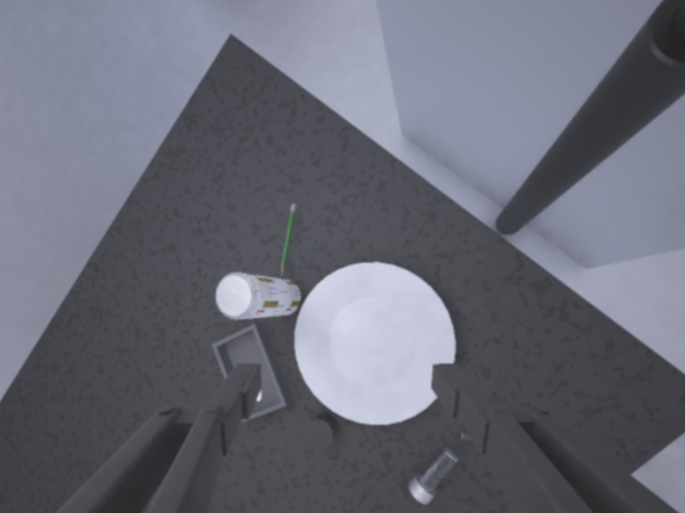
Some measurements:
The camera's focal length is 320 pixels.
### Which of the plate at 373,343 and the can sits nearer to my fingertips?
the can

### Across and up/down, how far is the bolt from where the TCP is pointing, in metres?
0.123 m to the right, 0.237 m down

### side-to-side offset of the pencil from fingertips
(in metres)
0.066 m to the left

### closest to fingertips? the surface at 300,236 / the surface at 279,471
the surface at 300,236

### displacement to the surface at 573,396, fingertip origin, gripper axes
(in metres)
0.281 m to the right, 0.126 m down, 0.199 m forward

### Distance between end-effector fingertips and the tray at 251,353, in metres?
0.379 m

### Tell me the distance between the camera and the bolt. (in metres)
0.404 m

